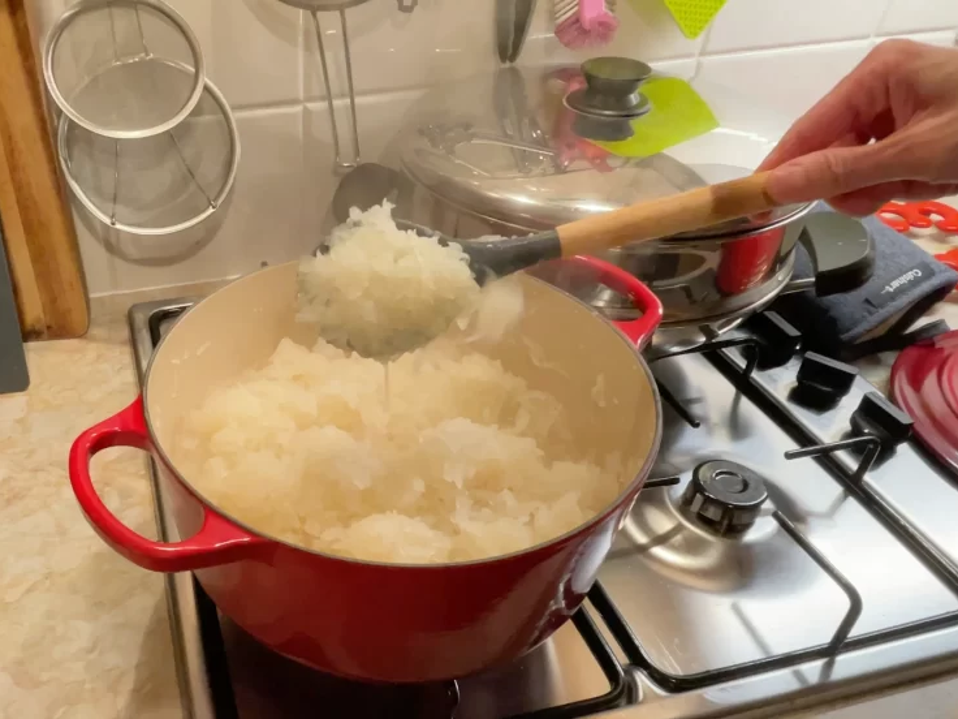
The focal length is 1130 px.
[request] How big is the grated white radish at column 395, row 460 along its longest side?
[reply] 22.9 centimetres
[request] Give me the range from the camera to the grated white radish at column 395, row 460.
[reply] 59.4 centimetres
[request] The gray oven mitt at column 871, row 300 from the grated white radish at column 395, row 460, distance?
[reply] 35.8 centimetres
